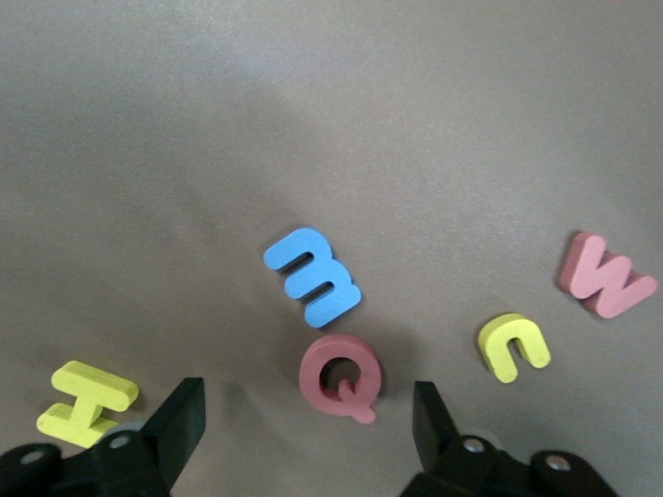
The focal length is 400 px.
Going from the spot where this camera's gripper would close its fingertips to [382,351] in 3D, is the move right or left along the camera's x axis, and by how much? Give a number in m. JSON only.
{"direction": "right", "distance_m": 0.030}

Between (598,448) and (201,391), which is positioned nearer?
(201,391)

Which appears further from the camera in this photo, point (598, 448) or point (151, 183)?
point (598, 448)

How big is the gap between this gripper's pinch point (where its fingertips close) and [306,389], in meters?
0.01

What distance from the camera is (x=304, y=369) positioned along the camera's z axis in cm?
15.5

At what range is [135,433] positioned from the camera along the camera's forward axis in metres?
0.12

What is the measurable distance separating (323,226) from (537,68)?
98 millimetres

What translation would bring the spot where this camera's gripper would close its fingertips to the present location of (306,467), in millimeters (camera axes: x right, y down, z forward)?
(-2, 30, 8)

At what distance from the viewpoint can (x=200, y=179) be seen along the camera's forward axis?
0.15m

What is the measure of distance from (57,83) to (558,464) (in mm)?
198

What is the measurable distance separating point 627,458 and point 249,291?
17.8 cm

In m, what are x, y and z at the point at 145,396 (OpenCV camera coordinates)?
(-0.079, 0.060, 0.166)

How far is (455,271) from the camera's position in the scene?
0.523 ft

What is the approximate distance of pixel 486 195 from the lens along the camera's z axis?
0.15 metres

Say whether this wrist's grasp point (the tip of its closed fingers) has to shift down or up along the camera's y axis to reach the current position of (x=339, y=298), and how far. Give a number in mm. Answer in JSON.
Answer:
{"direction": "up", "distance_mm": 45}

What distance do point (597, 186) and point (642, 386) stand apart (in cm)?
8.8

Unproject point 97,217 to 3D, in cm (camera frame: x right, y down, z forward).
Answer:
(-9.1, -1.3, 15.3)

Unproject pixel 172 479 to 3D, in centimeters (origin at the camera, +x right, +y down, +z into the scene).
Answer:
(-5.1, 7.1, 12.4)

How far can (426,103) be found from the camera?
0.15 metres

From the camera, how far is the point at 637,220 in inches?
6.19

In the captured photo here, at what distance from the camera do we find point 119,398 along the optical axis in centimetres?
15.8

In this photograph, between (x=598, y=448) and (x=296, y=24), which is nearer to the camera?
(x=296, y=24)

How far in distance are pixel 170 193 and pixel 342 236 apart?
6.8 cm

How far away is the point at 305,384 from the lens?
156 millimetres

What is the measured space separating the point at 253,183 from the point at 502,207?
0.317ft
